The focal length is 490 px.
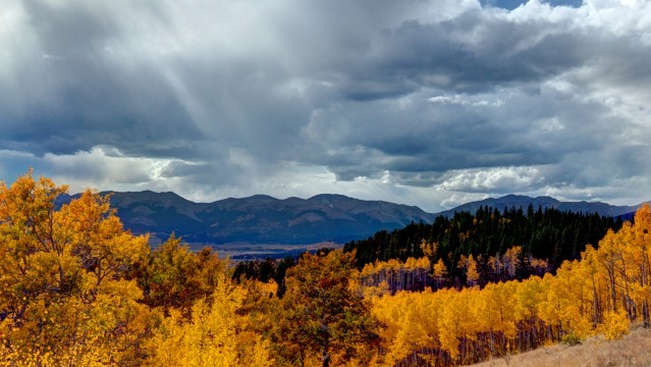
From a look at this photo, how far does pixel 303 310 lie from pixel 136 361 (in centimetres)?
1017

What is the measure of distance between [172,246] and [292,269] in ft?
29.4

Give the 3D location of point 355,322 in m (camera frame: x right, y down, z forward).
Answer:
(1.99, 9.10, 31.66)

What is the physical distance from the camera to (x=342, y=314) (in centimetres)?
3219

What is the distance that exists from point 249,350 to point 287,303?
13.3ft

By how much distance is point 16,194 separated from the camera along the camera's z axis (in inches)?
935

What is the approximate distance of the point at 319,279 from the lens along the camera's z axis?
107ft

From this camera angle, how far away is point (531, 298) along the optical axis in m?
65.9

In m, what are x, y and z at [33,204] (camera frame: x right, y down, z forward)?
(-13.13, 1.02, 23.57)

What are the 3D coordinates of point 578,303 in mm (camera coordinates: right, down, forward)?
(34628, 16433, 64165)

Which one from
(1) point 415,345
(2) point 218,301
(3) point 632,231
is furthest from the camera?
(1) point 415,345

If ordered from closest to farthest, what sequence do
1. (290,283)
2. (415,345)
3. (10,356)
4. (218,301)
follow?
1. (10,356)
2. (218,301)
3. (290,283)
4. (415,345)

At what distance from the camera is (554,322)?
6661cm

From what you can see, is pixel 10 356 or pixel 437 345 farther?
pixel 437 345

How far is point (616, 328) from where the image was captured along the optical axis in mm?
28272

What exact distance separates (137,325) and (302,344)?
407 inches

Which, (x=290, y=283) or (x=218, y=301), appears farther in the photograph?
(x=290, y=283)

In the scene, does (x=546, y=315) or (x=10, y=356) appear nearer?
(x=10, y=356)

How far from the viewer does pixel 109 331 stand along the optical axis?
25546mm

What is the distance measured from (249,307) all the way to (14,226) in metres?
23.0

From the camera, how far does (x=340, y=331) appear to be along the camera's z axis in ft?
104

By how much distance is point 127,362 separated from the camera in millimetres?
27392

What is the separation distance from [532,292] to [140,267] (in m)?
54.1
